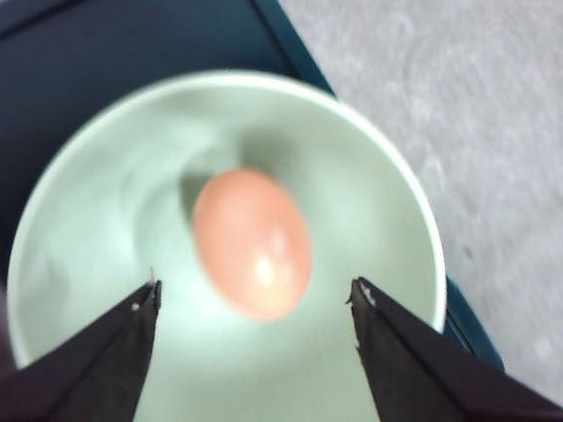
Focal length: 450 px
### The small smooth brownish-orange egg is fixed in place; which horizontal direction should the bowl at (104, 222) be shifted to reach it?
right

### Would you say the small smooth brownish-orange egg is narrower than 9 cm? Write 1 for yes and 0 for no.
1

